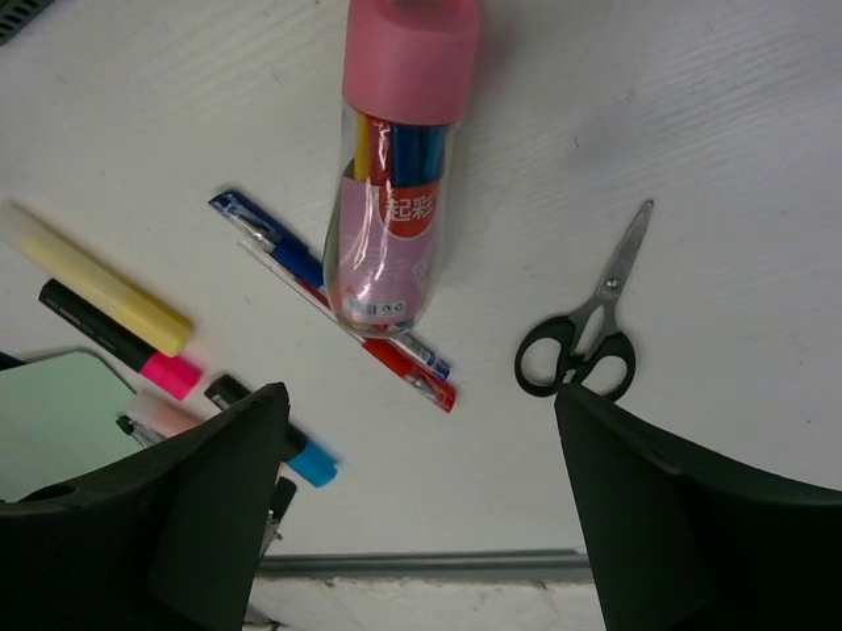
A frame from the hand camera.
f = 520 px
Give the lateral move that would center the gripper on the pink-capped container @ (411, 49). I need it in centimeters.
0.2 centimetres to the left
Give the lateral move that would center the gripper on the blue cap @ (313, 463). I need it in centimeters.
7.6 centimetres to the left
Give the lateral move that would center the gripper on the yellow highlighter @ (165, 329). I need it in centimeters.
14.9 centimetres to the left
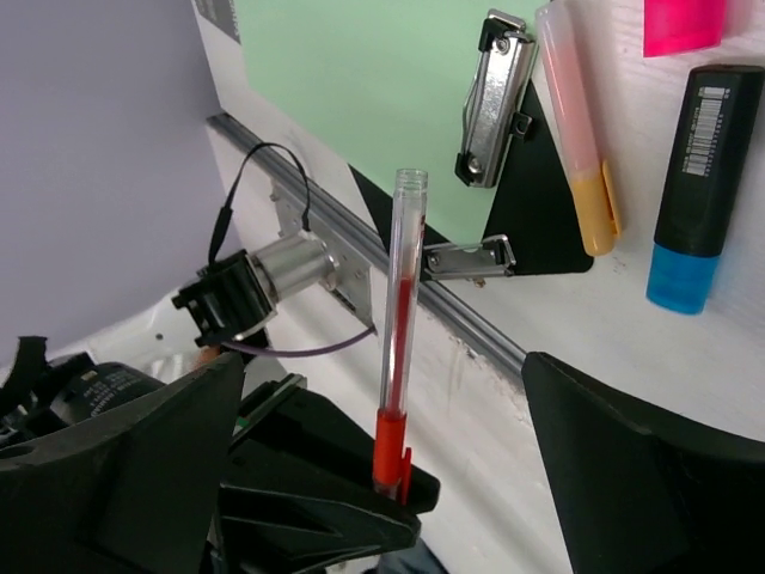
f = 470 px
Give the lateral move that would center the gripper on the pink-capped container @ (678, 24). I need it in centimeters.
10.6 centimetres to the right
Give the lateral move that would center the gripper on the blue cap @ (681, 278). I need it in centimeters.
13.4 centimetres to the right
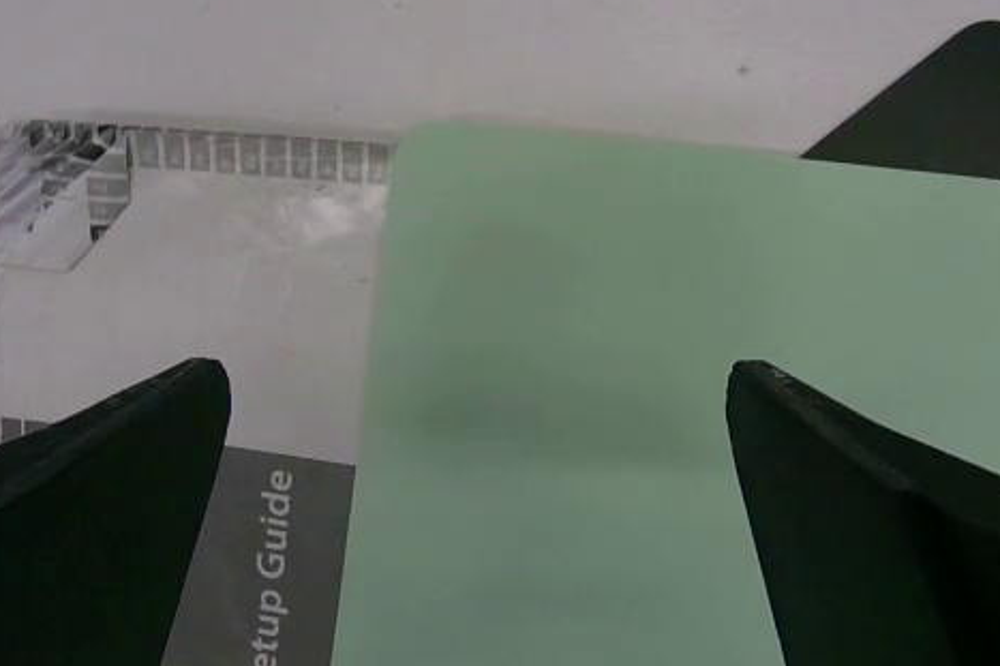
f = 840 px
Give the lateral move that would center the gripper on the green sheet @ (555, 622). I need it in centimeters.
2.0 centimetres to the right
